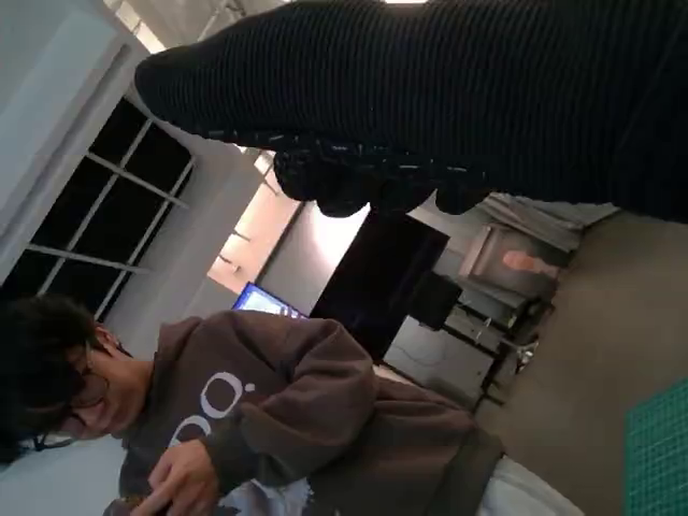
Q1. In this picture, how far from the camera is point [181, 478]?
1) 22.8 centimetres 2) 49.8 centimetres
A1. 2

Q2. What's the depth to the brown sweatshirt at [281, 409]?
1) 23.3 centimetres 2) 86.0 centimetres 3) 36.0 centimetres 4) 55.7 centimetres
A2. 4

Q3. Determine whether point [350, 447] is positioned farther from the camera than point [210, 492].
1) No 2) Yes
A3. 2

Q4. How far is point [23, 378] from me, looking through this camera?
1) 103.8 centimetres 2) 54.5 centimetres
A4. 2

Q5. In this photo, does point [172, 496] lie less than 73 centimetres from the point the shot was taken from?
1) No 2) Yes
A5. 2

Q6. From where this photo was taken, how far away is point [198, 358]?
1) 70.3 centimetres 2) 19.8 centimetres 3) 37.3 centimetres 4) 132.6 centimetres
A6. 1

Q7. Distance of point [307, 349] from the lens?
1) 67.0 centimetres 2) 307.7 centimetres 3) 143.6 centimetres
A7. 1

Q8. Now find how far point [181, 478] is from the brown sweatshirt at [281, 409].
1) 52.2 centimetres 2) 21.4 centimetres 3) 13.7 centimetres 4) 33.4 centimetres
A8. 3

